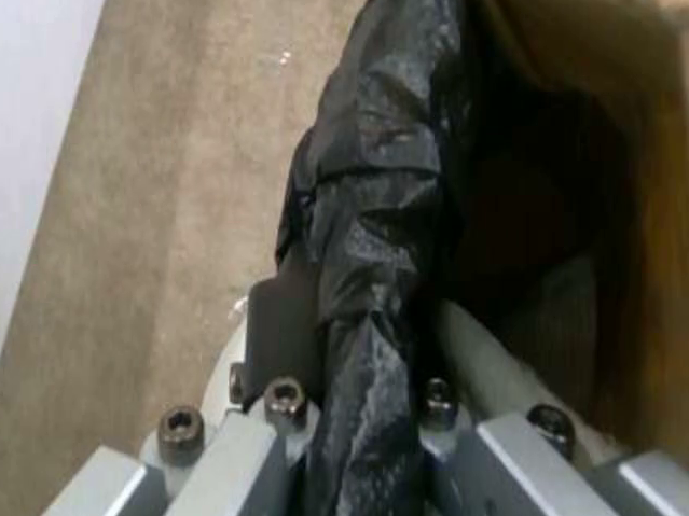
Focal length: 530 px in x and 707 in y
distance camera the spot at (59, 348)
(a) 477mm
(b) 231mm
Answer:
a
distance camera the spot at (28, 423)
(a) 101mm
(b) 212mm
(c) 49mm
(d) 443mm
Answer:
d
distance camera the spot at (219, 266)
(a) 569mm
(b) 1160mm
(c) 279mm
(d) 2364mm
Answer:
a
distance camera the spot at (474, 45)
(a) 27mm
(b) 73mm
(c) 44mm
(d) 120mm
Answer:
d
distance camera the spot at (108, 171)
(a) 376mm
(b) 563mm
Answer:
b
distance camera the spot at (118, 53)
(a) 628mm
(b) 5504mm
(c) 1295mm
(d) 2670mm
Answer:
a
